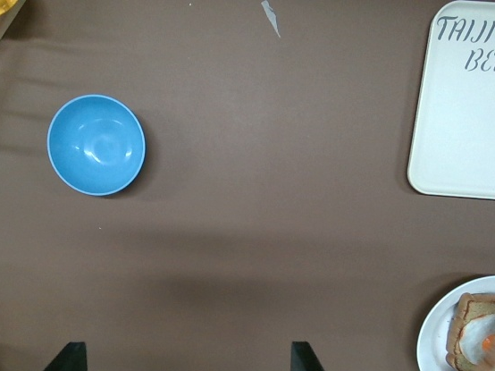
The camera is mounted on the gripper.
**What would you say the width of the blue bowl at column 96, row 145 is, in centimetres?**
13.6 cm

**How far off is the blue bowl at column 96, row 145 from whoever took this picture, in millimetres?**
505 mm

